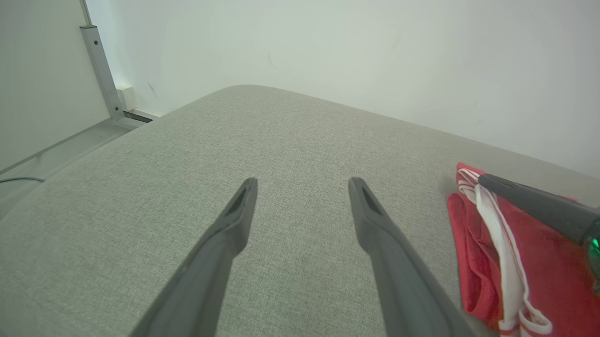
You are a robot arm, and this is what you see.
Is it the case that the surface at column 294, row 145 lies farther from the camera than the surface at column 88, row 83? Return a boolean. false
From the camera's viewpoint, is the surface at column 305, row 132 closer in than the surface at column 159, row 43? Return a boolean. true
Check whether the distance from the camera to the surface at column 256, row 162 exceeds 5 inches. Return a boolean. true
